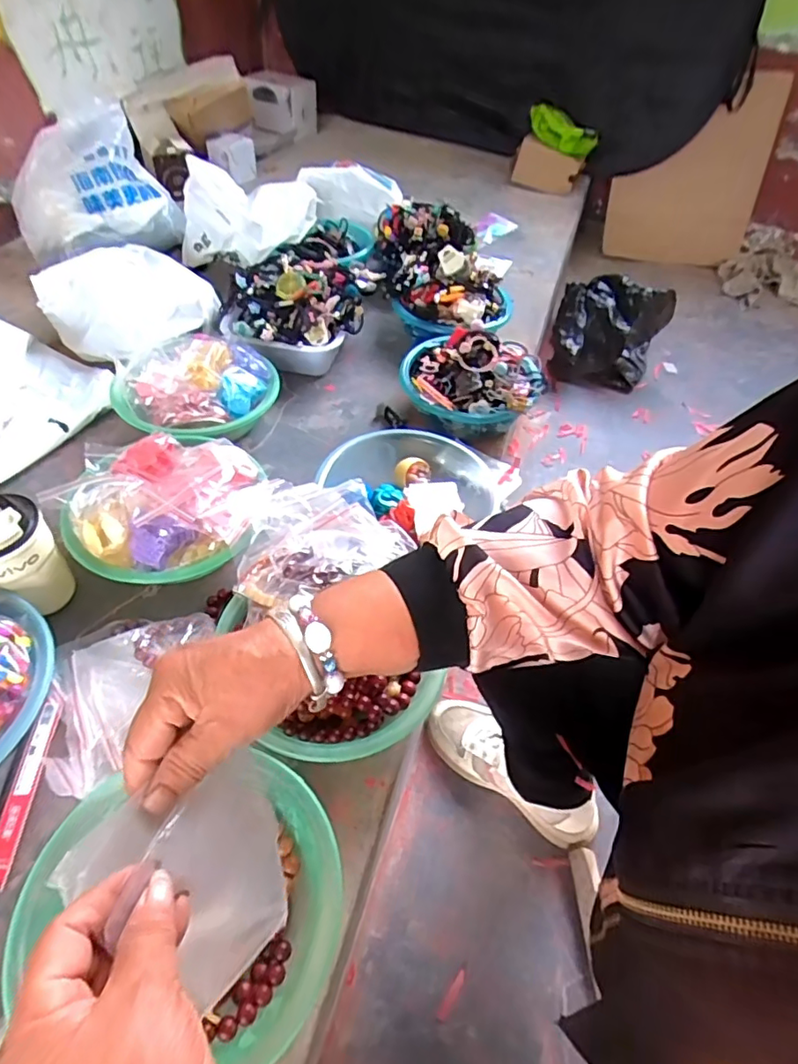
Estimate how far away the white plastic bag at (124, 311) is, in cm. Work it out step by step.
Opposite edges: (61, 343), (210, 283)
Actual size: about 28.4 cm
Size in pixels = sqrt((210 - 61)^2 + (343 - 283)^2) = 161 px
Focal length: about 560 px
Distance from the camera = focal length * actual size / size in pixels = 560 * 28.4 / 161 = 98.8 cm
